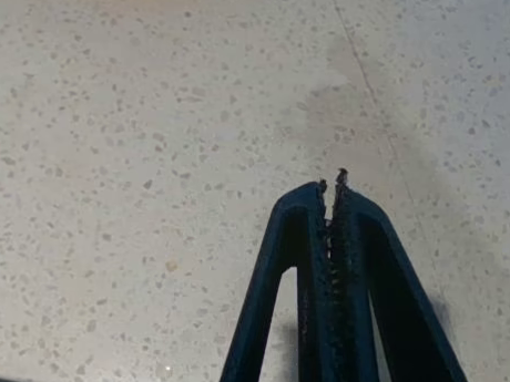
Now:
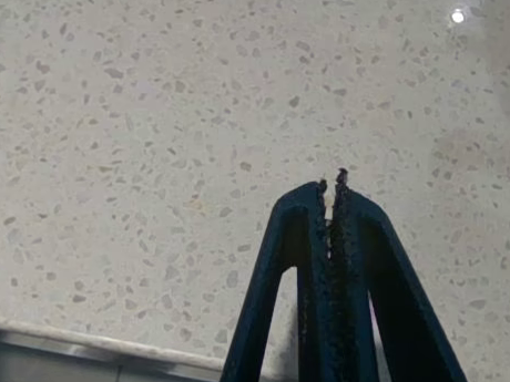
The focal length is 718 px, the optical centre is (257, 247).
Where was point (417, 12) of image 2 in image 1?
[253, 107]
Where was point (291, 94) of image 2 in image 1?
[145, 178]
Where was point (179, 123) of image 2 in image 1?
[57, 202]
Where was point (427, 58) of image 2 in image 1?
[258, 146]
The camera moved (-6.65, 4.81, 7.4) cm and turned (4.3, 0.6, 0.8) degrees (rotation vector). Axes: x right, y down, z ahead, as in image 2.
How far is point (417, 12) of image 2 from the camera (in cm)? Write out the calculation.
Same point in image 1: (253, 107)
Lens distortion: small
Without the rotation = (253, 107) rotated by (-4.3, -0.6, -0.8) degrees = (244, 162)
Shift in x = 244 - 417 = -173 px
Pixels from centre = 244 - 257 = -13 px
Depth = (focal length · move right - pixels from centre · move ahead) / shift = (718 · (-6.65) - (-13) · 7.4) / (-173) = (-4774.7 - (-96.2)) / (-173) = -4678.5 / (-173) = 27.0 cm
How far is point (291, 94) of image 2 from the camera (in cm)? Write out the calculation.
Same point in image 1: (145, 178)
Lens distortion: small
Without the rotation = (145, 178) rotated by (-4.3, -0.6, -0.8) degrees = (137, 234)
Shift in x = 137 - 291 = -154 px
Pixels from centre = 137 - 257 = -120 px
Depth = (focal length · move right - pixels from centre · move ahead) / shift = (718 · (-6.65) - (-120) · 7.4) / (-154) = (-4774.7 - (-888)) / (-154) = -3886.7 / (-154) = 25.2 cm
